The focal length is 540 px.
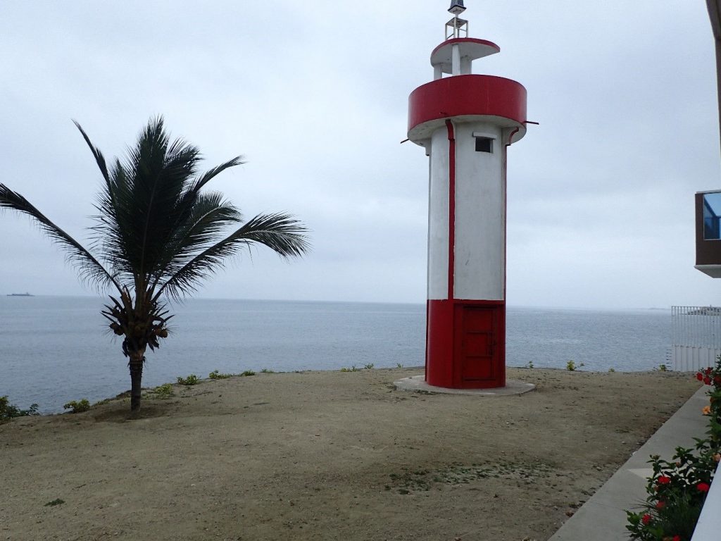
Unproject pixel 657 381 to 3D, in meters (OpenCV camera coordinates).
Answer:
(7.45, 2.78, 13.64)

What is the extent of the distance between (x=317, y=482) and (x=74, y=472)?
275 centimetres

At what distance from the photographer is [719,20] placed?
4.57 meters

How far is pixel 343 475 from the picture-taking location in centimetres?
567

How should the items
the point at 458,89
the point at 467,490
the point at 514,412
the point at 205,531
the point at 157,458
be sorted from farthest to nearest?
the point at 458,89
the point at 514,412
the point at 157,458
the point at 467,490
the point at 205,531

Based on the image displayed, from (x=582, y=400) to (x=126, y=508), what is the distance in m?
8.68

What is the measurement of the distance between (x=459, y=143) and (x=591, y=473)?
7.93 meters

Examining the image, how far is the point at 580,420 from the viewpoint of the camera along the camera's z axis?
28.8 feet

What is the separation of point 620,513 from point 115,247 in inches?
346

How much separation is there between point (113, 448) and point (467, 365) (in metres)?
7.29

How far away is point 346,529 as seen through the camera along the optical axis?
172 inches

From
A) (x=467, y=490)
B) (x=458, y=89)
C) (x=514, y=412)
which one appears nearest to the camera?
(x=467, y=490)

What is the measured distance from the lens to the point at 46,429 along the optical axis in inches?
337

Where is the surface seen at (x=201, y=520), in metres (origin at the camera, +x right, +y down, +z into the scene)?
(-1.32, 2.07, 4.52)

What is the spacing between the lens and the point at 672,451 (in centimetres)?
647

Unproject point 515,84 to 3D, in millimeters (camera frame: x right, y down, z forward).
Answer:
(3446, -4137, 12148)

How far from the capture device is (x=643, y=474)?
5.54 meters

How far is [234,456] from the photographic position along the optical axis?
6336 mm

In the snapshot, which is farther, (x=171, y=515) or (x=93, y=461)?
(x=93, y=461)

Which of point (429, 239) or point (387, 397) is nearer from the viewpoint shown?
point (387, 397)

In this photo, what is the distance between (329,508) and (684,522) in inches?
111

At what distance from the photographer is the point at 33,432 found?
8.30m

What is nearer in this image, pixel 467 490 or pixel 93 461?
pixel 467 490
